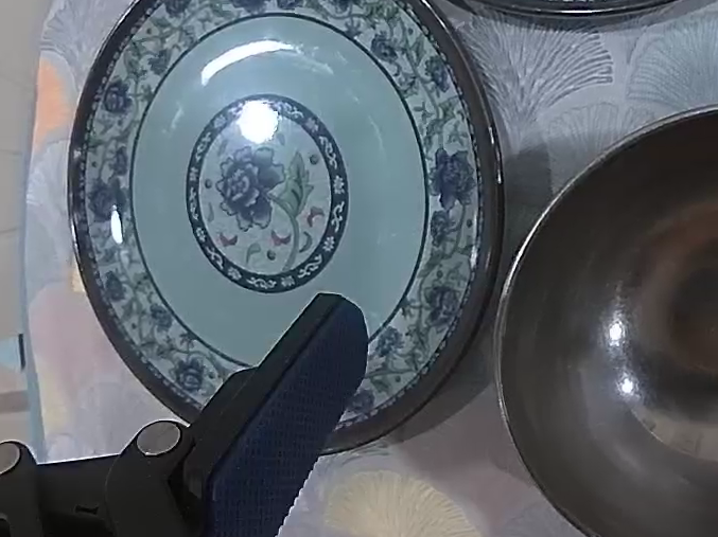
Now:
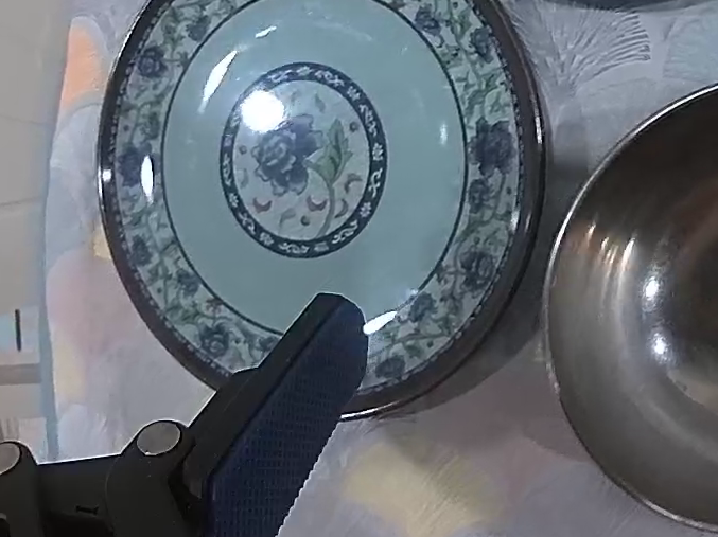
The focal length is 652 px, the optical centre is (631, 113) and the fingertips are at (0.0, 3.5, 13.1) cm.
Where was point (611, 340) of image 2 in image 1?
[572, 380]
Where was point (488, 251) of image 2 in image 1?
[451, 285]
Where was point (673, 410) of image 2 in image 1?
[638, 450]
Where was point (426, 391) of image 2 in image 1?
[396, 426]
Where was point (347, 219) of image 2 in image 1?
[311, 253]
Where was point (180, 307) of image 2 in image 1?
[155, 342]
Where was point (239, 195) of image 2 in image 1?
[206, 229]
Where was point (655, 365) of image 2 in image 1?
[620, 405]
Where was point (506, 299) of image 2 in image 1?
[469, 335]
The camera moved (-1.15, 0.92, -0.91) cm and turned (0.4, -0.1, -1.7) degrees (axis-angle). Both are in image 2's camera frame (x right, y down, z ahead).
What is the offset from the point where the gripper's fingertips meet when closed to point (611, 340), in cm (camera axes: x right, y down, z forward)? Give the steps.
Same point in image 1: (572, 380)
Lens distortion: too large to triangulate
Estimated depth ≈ 17.0 cm
Right of the camera ≈ -0.5 cm
Down from the camera ≈ 6.2 cm
Offset = (right, down, depth) - fingertips = (-0.5, 6.2, 17.0) - (0.0, 3.5, 13.1) = (-0.5, 2.7, 3.9) cm
Would the fingertips close on that exact spot? no
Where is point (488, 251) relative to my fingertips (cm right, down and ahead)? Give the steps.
Same point in image 1: (451, 285)
Lens distortion: too large to triangulate
Estimated depth ≈ 19.8 cm
Right of the camera ≈ -4.5 cm
Down from the camera ≈ 4.3 cm
Offset = (right, down, depth) - fingertips = (-4.5, 4.3, 19.8) - (0.0, 3.5, 13.1) = (-4.5, 0.8, 6.7) cm
Would the fingertips close on that exact spot? no
